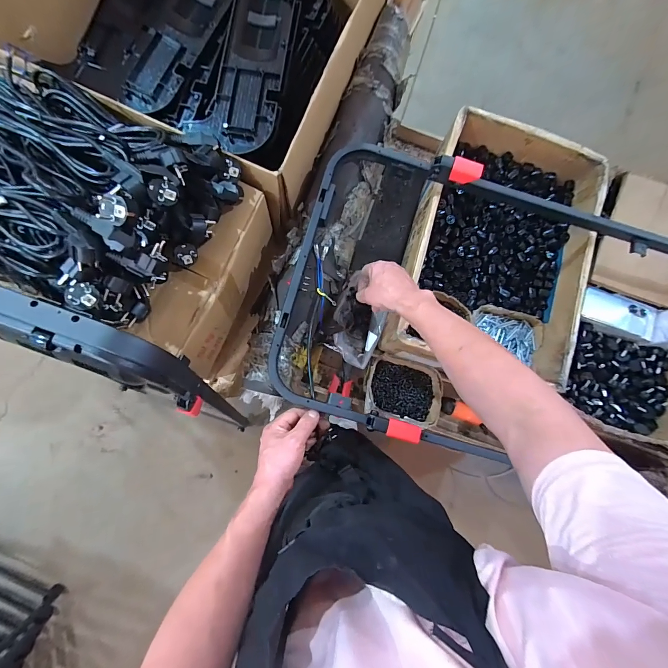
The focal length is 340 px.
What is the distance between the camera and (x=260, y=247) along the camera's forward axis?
65.7 centimetres

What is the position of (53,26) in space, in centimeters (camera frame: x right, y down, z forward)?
(-54.1, -59.4, 66.0)

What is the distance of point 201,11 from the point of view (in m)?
0.69

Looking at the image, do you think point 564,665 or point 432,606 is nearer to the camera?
point 564,665

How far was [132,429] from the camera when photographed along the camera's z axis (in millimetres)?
1369

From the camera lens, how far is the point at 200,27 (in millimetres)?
677

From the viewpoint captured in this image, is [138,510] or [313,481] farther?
[138,510]

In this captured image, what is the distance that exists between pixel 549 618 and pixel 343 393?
577 mm

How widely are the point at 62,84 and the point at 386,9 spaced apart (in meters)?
0.64

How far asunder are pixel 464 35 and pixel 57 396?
2554 mm

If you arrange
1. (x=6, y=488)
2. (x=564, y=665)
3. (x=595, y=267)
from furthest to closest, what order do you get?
(x=6, y=488), (x=595, y=267), (x=564, y=665)

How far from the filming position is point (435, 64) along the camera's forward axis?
1721mm

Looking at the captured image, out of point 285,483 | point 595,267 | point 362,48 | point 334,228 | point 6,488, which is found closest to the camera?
point 285,483

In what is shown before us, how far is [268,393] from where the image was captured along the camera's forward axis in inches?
23.35

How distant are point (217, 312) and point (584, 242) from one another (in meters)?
0.76

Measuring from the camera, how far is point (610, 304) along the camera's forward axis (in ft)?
2.65

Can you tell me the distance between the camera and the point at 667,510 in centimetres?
24.3

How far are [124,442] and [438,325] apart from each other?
4.590ft

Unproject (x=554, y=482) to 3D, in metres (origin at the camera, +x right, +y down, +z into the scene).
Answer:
(0.196, 0.132, 0.299)

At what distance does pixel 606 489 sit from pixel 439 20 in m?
2.33

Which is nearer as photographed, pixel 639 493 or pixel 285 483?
pixel 639 493

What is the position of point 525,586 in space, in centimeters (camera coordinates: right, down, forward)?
(14.3, 18.9, 25.2)

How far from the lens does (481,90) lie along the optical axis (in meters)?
1.76
